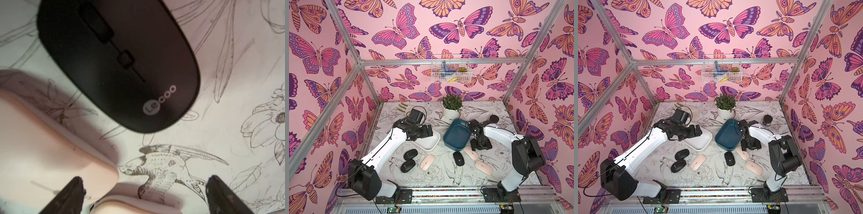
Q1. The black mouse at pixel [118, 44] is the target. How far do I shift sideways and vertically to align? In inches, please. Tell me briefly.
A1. Roughly 0.5 inches to the left and 2.9 inches up.

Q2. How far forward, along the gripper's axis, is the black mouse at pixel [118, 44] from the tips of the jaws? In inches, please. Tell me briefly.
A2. Approximately 0.6 inches.

